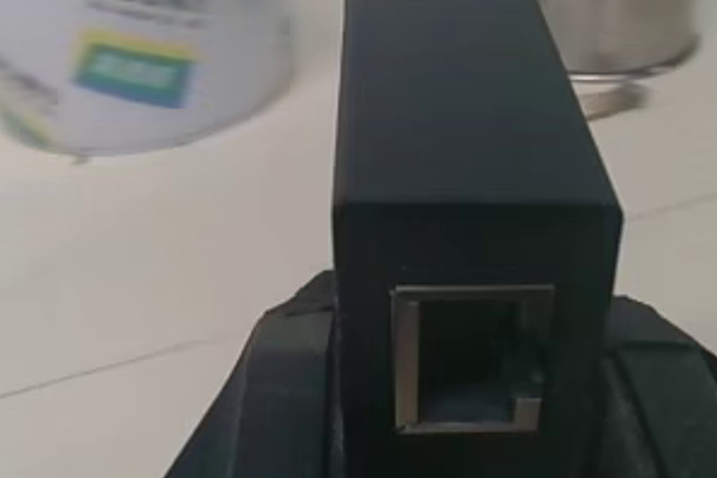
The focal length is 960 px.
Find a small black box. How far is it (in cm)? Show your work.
Location: (464, 213)
Opposite edges: (334, 331), (604, 331)
Size in the image = 604 - 334 = 270 px
Real size ~ 2.0 cm
Distance = focal length * real size / size in the image = 960 * 2.0 / 270 = 7.1 cm
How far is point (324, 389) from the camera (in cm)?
7.1
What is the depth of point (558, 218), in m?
0.065
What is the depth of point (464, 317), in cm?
7.1
